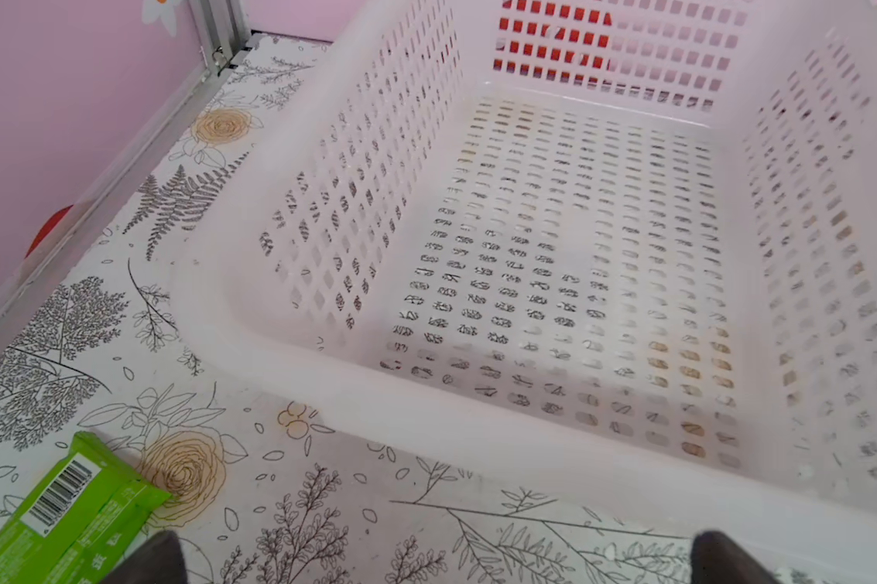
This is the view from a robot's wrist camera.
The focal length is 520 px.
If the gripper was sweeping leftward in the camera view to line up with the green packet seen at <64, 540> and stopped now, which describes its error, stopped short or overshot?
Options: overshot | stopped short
stopped short
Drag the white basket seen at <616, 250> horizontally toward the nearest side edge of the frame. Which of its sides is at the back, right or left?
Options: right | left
left
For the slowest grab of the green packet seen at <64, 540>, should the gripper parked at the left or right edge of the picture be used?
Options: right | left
right
